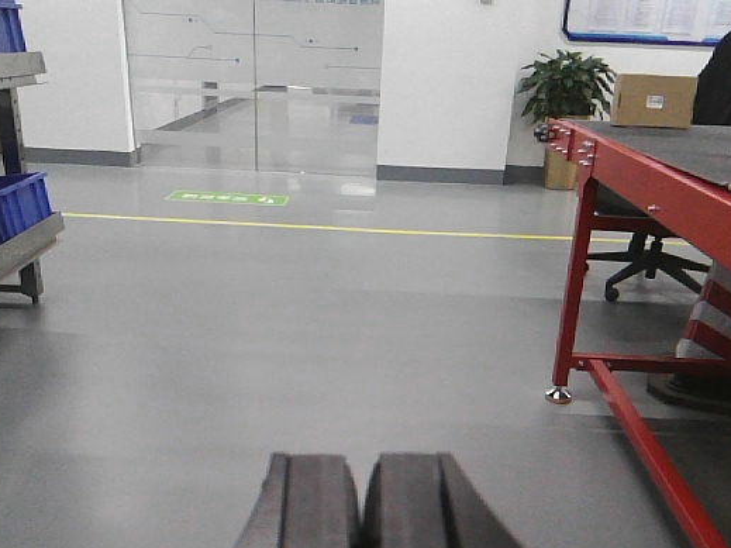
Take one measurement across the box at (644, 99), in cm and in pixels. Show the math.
Real span ~ 23.5 cm
Opposite edges: (613, 98), (692, 102)
Apparent span = sqrt((692 - 613)**2 + (102 - 98)**2) = 79 px
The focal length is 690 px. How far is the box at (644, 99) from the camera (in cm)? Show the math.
Depth = focal length * real span / apparent span = 690 * 23.5 / 79 = 205.3 cm
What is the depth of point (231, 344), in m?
2.386
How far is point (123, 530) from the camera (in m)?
1.501
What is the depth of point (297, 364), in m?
2.262
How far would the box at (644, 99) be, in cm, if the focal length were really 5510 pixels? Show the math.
Depth = focal length * real span / apparent span = 5510 * 23.5 / 79 = 1639.1 cm
